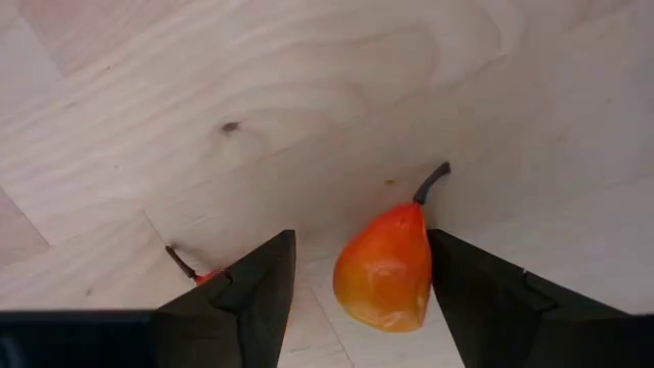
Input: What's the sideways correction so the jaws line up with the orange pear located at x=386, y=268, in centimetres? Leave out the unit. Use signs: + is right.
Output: +0.5
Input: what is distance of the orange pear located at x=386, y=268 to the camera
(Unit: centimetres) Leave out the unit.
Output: 8.9
